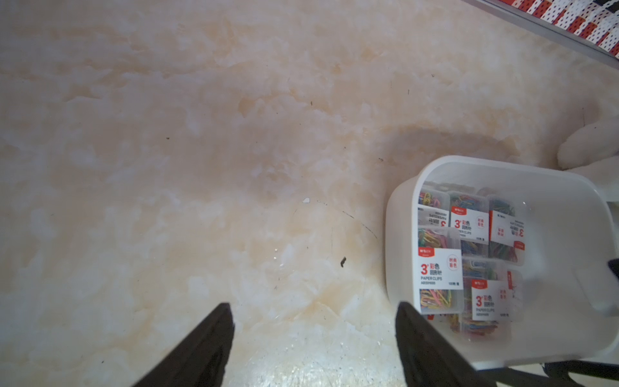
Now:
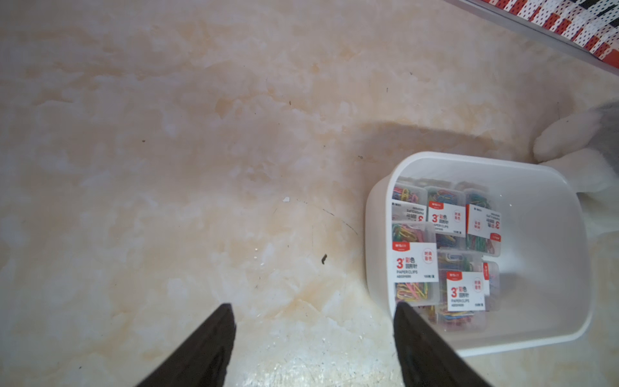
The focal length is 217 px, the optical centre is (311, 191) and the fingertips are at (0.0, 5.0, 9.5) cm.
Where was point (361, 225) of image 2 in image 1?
[381, 229]
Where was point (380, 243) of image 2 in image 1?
[404, 248]
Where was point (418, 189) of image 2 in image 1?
[440, 194]
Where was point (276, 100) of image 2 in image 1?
[297, 101]
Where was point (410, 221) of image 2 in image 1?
[433, 226]
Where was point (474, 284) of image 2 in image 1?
[499, 293]
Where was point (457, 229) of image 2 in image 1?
[480, 236]
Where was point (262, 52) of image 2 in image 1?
[285, 52]
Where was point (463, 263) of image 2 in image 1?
[487, 271]
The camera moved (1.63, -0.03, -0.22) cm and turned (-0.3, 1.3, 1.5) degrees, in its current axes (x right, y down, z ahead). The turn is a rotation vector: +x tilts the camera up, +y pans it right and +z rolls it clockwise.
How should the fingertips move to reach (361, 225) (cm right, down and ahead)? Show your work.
Same point in image 1: (381, 229)
Lens distortion: small
Without the rotation = (381, 229) rotated by (0.3, -1.3, -1.5) degrees = (376, 226)
Disparity in x = 376 - 361 = 15 px
Pixels from centre = 376 - 311 = 65 px
Depth = (focal length × move right - pixels from centre × move ahead) / disparity = (217 × 1.63 - 65 × (-0.22)) / 15 = (353.71 - (-14.3)) / 15 = 368.01 / 15 = 24.5 cm
Right of the camera ≈ 5.6 cm
Down from the camera ≈ 3.6 cm
From the fingertips = (right, down, depth) - fingertips = (5.6, 3.6, 24.5) - (0.0, 5.0, 9.5) = (5.6, -1.4, 15.0) cm
If I closed now, would that point be between the fingertips? no
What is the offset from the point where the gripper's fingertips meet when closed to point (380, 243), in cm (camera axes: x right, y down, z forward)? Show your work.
Same point in image 1: (404, 248)
Lens distortion: small
Without the rotation = (404, 248) rotated by (0.3, -1.3, -1.5) degrees = (400, 244)
Disparity in x = 400 - 380 = 20 px
Pixels from centre = 400 - 311 = 89 px
Depth = (focal length × move right - pixels from centre × move ahead) / disparity = (217 × 1.63 - 89 × (-0.22)) / 20 = (353.71 - (-19.58)) / 20 = 373.29 / 20 = 18.7 cm
Right of the camera ≈ 5.9 cm
Down from the camera ≈ 4.2 cm
From the fingertips = (right, down, depth) - fingertips = (5.9, 4.2, 18.7) - (0.0, 5.0, 9.5) = (5.9, -0.8, 9.2) cm
If I closed now, would that point be between the fingertips? no
